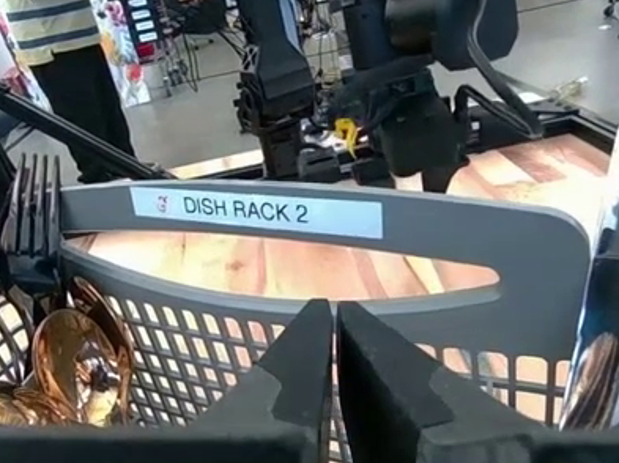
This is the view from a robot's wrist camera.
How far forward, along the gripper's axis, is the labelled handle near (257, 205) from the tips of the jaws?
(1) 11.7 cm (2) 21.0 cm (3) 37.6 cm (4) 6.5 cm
4
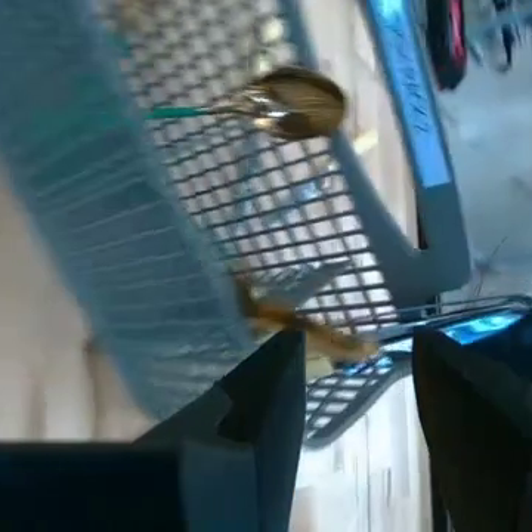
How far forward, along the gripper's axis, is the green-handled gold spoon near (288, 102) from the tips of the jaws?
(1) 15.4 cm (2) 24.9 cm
1
